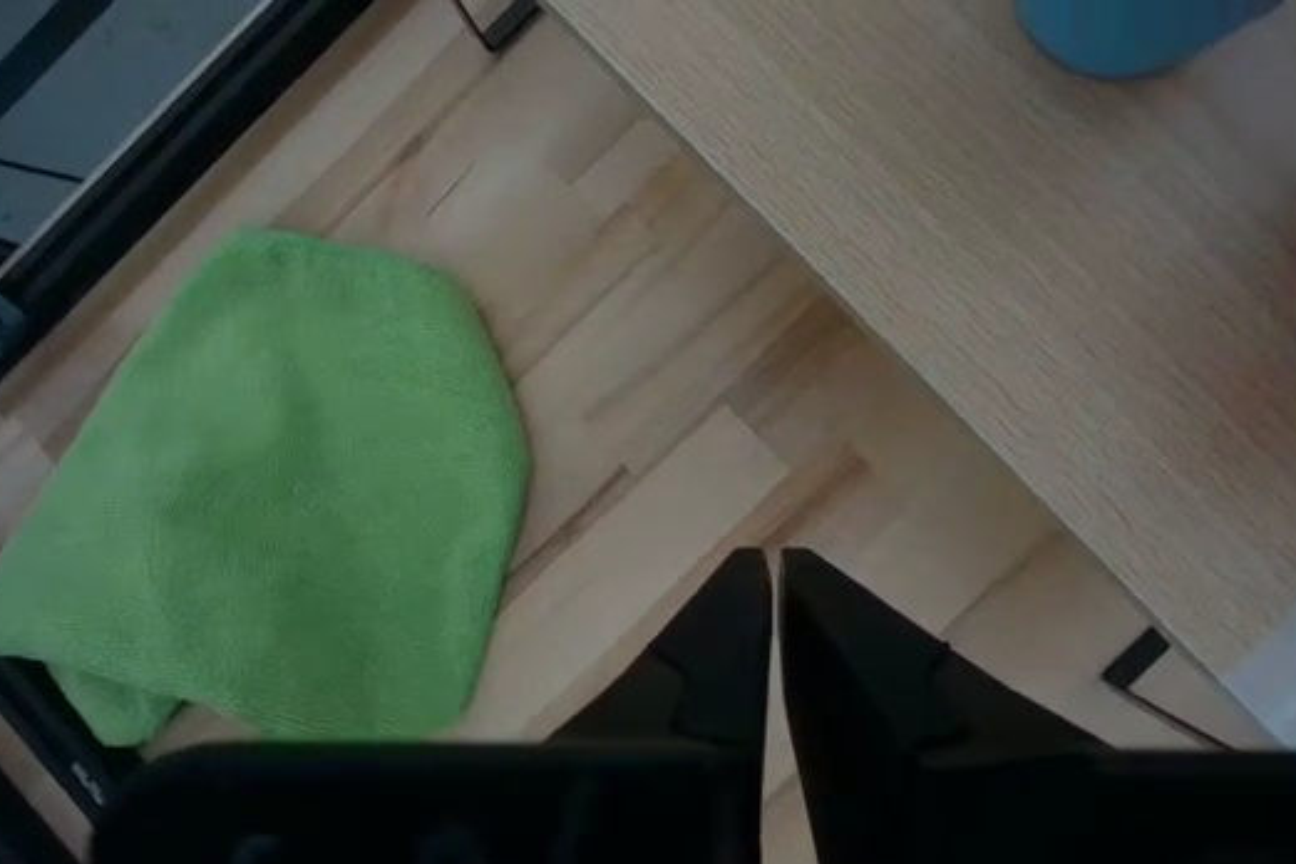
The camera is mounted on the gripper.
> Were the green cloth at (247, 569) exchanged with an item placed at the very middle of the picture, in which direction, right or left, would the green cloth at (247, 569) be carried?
right
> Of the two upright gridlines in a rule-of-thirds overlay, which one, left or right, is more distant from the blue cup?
left
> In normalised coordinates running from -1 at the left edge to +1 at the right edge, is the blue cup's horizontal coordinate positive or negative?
positive
